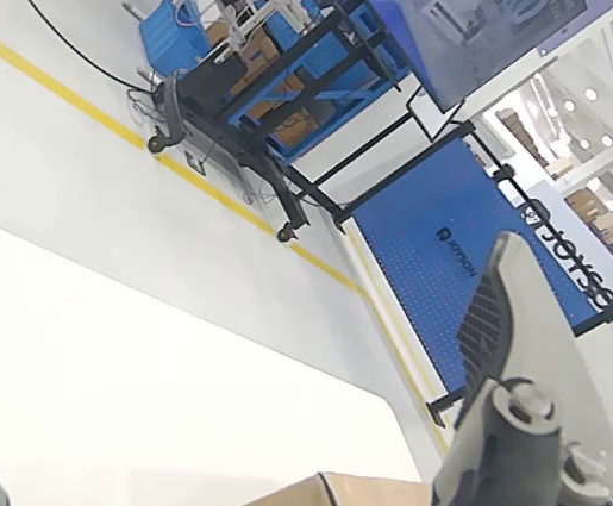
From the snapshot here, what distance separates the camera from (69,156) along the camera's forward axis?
1.81 m

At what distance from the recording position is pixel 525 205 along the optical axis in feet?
12.01

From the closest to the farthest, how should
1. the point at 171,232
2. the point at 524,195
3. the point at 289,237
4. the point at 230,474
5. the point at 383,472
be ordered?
the point at 230,474 → the point at 383,472 → the point at 171,232 → the point at 289,237 → the point at 524,195

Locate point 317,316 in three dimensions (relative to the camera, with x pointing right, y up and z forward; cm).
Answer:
(4.8, -30.9, 287.3)

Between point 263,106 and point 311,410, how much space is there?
2641 millimetres

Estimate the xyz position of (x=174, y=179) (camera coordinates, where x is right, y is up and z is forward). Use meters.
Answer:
(-0.563, 0.314, 2.385)

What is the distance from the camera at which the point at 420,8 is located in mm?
2413

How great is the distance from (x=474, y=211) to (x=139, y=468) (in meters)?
3.52

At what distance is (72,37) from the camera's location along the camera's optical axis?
2.32 metres

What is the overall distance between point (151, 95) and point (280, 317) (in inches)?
47.56

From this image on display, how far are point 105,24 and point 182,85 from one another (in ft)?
1.98

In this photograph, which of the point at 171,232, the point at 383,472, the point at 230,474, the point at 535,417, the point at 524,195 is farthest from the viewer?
the point at 524,195

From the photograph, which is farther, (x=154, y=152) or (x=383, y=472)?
(x=154, y=152)

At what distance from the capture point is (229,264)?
2.36m

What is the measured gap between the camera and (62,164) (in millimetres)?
1745

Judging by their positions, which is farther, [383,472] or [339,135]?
[339,135]

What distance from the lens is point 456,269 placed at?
3646mm

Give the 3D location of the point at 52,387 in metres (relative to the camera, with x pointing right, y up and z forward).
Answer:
(-0.189, -0.102, 0.409)

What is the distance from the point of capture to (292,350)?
7.874ft

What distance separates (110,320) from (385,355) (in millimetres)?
2982

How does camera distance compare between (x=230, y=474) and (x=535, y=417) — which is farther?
(x=230, y=474)

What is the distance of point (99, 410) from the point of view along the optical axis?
1.437ft

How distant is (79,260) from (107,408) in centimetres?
122.0
